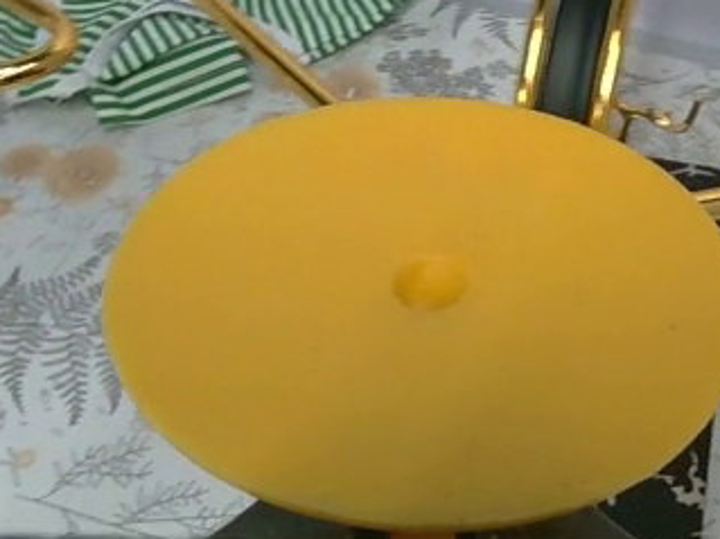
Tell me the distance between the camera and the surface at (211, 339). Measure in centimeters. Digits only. 9.7
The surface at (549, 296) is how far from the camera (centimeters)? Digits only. 10.0
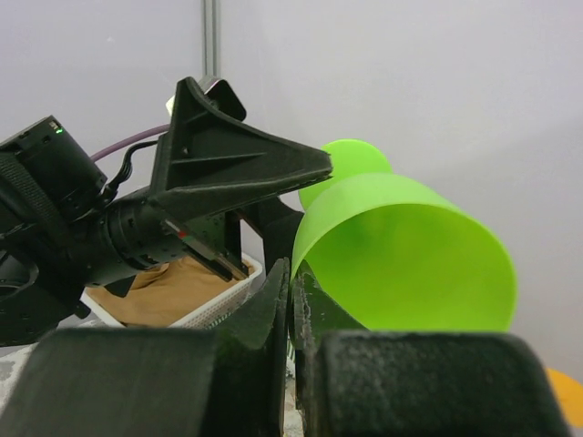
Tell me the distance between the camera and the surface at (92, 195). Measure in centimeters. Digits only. 23.5
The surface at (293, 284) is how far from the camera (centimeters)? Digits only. 11.5
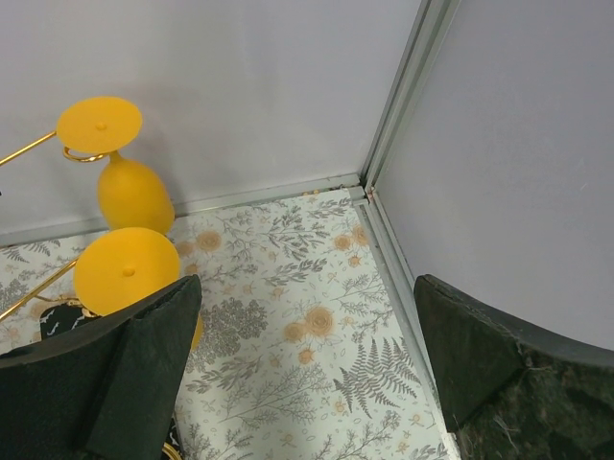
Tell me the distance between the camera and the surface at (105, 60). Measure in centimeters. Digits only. 40.0
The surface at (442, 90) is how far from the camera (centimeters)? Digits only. 48.2
